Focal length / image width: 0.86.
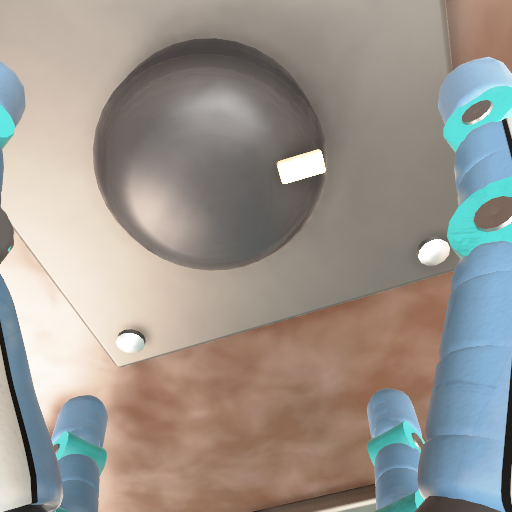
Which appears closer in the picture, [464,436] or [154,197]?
[464,436]

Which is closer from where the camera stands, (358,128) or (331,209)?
(358,128)

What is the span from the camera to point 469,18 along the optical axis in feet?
0.584

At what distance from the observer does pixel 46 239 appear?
0.707ft

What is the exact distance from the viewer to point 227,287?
236mm

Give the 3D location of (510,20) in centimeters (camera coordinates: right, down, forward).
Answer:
(10.2, -9.4, 17.9)

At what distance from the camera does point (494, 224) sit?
0.200 ft

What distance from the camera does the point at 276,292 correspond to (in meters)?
0.239

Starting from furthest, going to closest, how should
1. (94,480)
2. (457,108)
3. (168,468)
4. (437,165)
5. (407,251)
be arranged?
(168,468)
(407,251)
(437,165)
(94,480)
(457,108)

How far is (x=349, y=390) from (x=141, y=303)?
150 millimetres

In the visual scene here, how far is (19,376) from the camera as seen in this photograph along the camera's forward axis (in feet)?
0.168

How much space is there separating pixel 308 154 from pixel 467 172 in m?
0.085

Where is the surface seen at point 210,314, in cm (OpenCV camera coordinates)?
(-2.5, 3.2, 24.5)

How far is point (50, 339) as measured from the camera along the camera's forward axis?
10.26 inches

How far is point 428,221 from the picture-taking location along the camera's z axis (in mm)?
219

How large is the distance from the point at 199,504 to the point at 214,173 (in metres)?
0.311

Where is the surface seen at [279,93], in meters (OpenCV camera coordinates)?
(0.008, -0.056, 0.154)

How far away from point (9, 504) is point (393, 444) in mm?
114

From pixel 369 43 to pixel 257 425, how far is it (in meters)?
0.247

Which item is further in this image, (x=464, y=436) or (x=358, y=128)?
(x=358, y=128)

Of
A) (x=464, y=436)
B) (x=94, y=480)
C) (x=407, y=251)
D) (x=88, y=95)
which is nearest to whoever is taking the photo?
(x=464, y=436)

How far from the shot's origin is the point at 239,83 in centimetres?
14.9

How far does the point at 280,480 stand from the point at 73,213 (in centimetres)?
26.3
